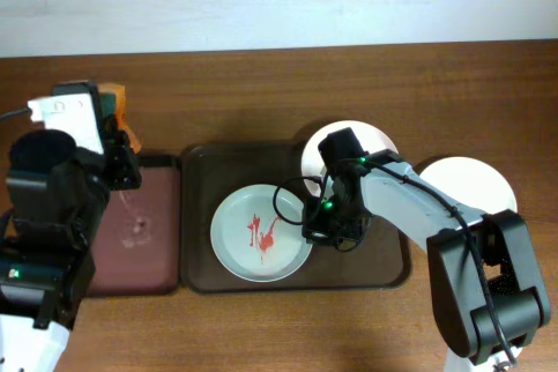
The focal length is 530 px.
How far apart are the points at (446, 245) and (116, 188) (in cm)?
36.4
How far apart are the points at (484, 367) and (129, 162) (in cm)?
43.4
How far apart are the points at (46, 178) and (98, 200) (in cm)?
10.8
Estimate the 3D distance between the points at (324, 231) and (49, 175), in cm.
48.7
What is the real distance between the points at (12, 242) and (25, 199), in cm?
6.6
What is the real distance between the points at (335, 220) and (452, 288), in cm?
33.1
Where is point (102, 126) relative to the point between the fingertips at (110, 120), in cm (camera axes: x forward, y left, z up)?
-5.8, -0.7, -1.6
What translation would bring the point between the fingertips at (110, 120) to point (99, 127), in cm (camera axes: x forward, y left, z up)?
-6.2, -0.5, -1.8
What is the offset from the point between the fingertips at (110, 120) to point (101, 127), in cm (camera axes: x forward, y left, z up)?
-6.3, -0.7, -1.8
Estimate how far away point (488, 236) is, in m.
0.529
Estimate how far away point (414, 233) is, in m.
0.593
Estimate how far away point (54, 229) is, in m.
0.478
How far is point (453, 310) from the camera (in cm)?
50.4
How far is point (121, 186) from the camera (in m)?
0.608
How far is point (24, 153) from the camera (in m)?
0.463
